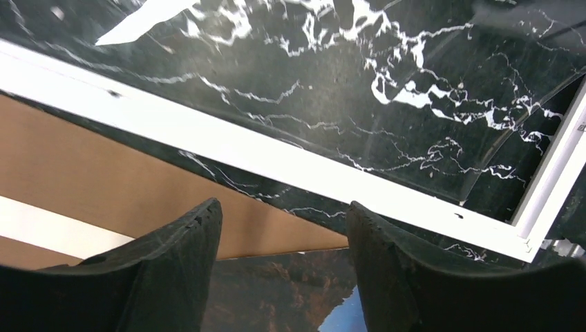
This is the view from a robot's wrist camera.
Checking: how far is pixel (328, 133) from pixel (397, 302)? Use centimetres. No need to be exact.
15
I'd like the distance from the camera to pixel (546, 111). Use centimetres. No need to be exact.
25
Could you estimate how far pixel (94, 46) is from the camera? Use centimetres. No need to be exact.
18
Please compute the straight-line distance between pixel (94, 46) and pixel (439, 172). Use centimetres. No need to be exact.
26
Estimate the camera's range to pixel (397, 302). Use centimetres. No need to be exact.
8
